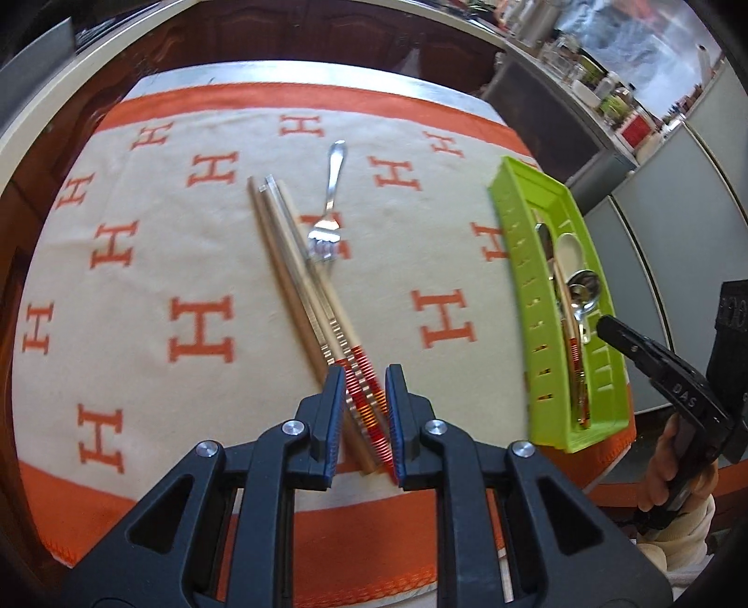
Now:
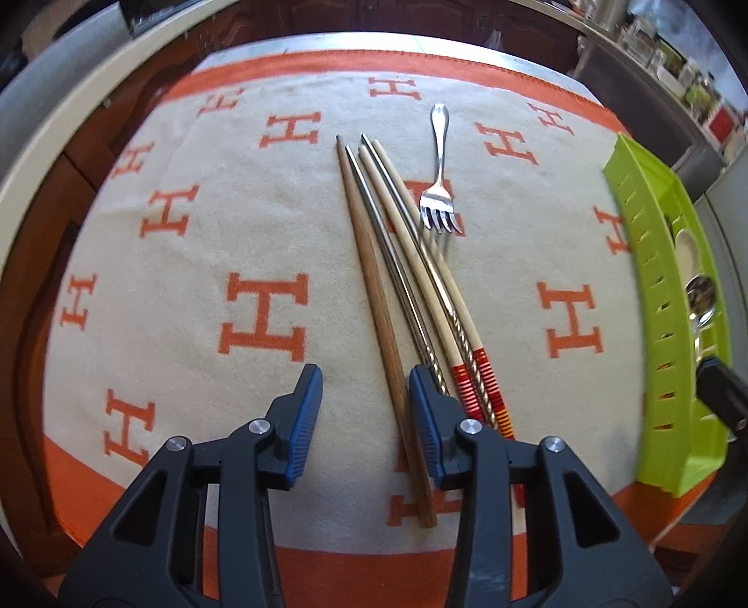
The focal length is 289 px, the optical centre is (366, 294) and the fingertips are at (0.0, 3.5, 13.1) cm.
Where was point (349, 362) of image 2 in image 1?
[268, 360]
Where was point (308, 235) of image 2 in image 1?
[231, 264]
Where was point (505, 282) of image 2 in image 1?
[382, 292]
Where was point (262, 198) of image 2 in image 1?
[193, 233]
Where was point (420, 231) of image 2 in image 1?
[309, 258]
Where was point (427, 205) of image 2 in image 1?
[315, 236]
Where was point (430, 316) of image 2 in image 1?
[319, 323]
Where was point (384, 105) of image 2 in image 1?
[291, 144]
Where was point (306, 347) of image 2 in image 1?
[235, 351]
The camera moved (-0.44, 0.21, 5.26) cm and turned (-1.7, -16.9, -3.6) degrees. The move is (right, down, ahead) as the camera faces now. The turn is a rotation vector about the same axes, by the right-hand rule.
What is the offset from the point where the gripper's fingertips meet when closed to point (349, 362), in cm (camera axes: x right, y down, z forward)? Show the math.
Match in image 1: (268, 360)
Lens distortion: too large to triangulate
Estimated depth ≈ 14.0 cm
Right of the camera = (x − centre x) × depth ÷ focal length = (349 − 366) × 14.0 ÷ 289 = -0.8 cm
Down from the camera = (y − centre y) × depth ÷ focal length = (362 − 294) × 14.0 ÷ 289 = 3.3 cm
Offset = (right, down, depth) − fingertips = (-0.8, 3.3, 14.0) − (0.0, 3.5, 13.1) = (-0.8, -0.2, 0.9) cm
Between the fingers? maybe
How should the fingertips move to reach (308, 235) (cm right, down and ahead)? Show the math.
Match in image 1: (231, 264)
Lens distortion: too large to triangulate
Estimated depth ≈ 16.6 cm
Right of the camera = (x − centre x) × depth ÷ focal length = (308 − 366) × 16.6 ÷ 289 = -3.3 cm
Down from the camera = (y − centre y) × depth ÷ focal length = (235 − 294) × 16.6 ÷ 289 = -3.4 cm
Offset = (right, down, depth) − fingertips = (-3.3, -3.4, 16.6) − (0.0, 3.5, 13.1) = (-3.3, -6.9, 3.5) cm
Between the fingers? no
